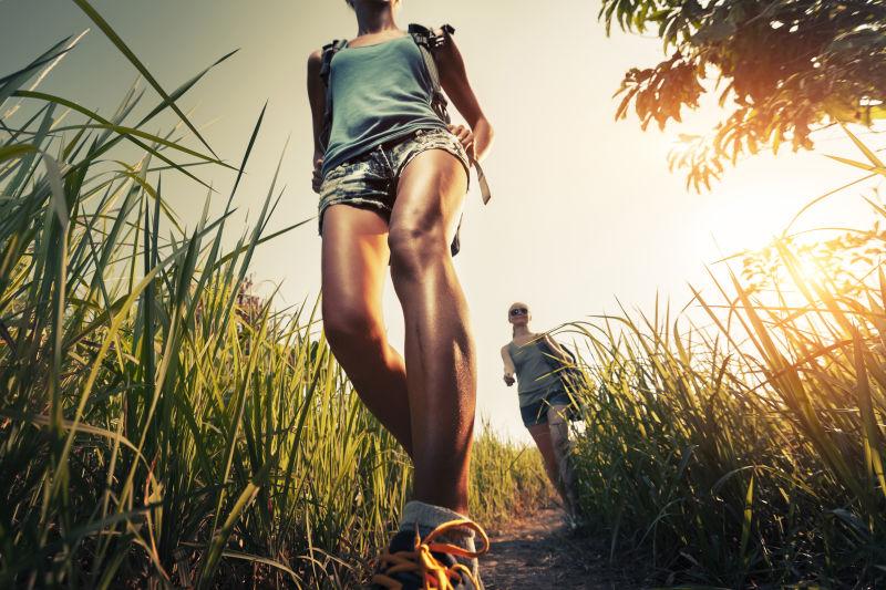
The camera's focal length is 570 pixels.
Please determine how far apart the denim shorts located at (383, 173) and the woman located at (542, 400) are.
About 3.06 meters
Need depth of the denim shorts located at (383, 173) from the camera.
About 1.36 meters
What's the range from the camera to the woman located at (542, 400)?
About 4.10 meters
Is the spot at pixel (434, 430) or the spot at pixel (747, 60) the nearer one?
The spot at pixel (434, 430)
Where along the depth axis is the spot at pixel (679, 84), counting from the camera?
About 4.29 meters
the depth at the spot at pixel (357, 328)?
About 1.21 meters
